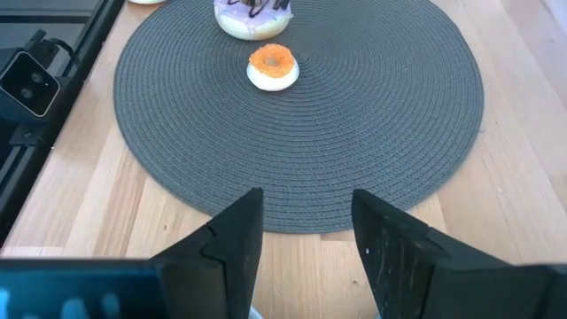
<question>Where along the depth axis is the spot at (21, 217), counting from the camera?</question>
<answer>Around 22.0 cm.</answer>
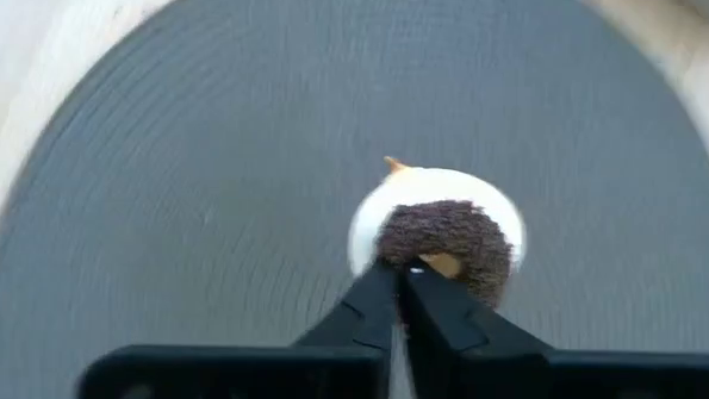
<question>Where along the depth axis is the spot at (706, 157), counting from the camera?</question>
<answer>Around 21.6 cm.</answer>
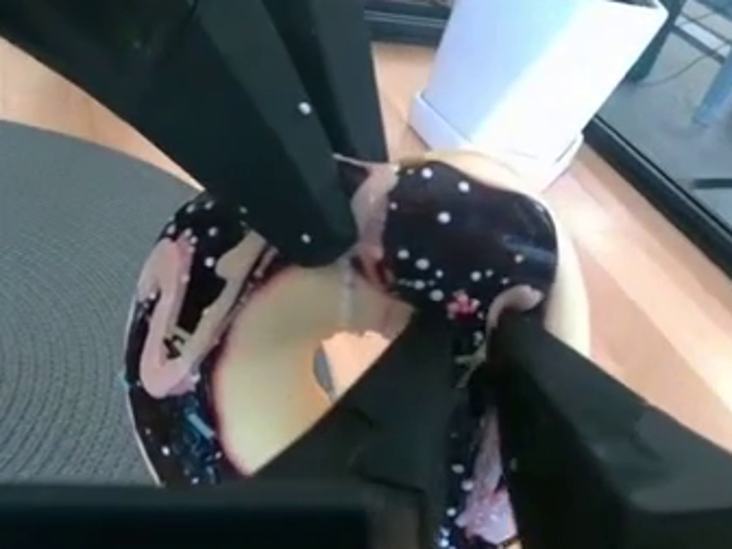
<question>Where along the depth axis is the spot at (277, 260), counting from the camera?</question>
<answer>Around 11.4 cm.</answer>
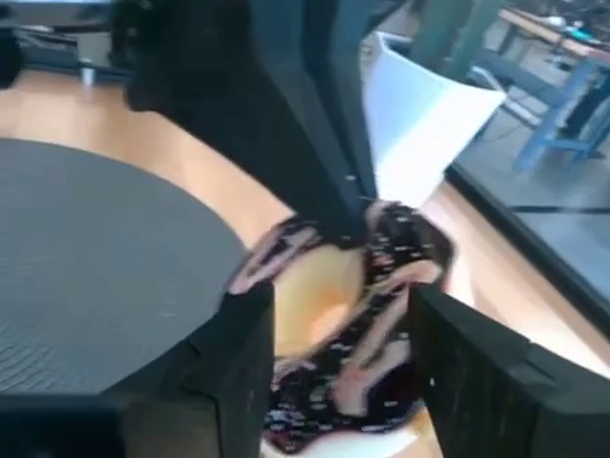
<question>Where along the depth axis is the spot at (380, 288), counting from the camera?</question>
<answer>Around 12.2 cm.</answer>
